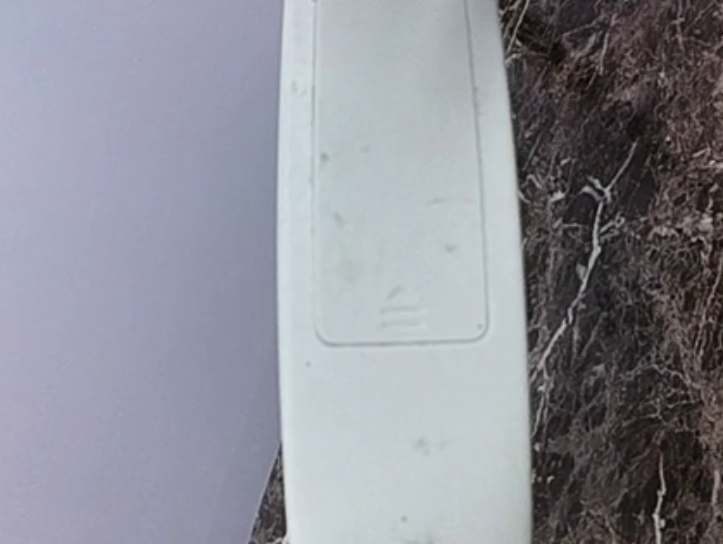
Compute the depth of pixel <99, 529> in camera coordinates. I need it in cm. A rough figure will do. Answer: 59 cm
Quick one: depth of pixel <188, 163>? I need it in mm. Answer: 658 mm
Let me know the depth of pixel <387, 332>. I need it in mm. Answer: 80 mm
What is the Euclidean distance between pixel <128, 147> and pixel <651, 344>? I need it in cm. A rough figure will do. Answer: 56 cm
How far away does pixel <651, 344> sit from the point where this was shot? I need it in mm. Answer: 311 mm
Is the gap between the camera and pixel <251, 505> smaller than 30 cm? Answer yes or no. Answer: no
